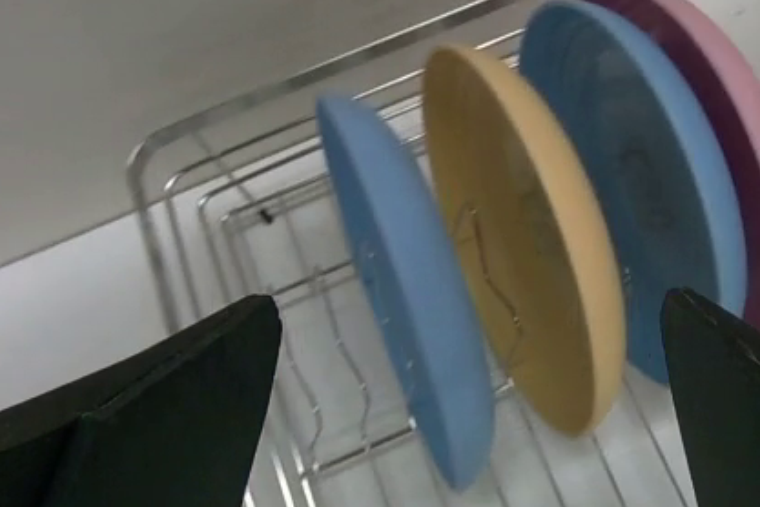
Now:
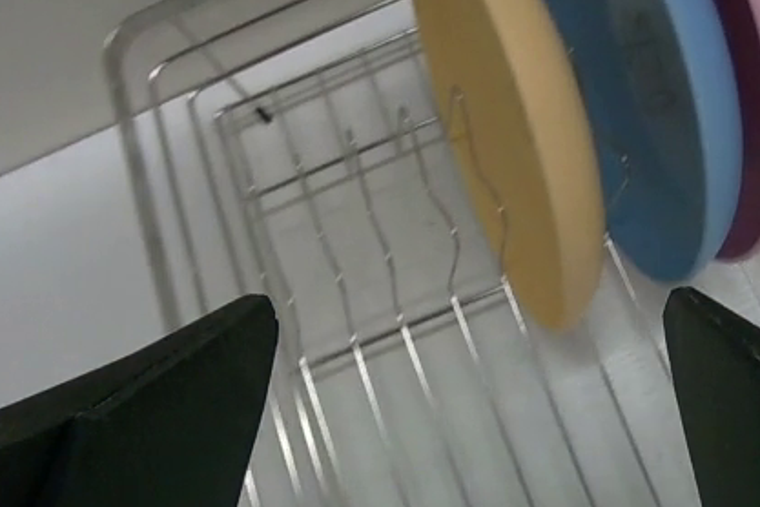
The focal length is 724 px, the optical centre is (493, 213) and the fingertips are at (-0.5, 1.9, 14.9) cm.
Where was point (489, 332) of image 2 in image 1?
[497, 432]
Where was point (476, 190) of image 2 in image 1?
[486, 301]
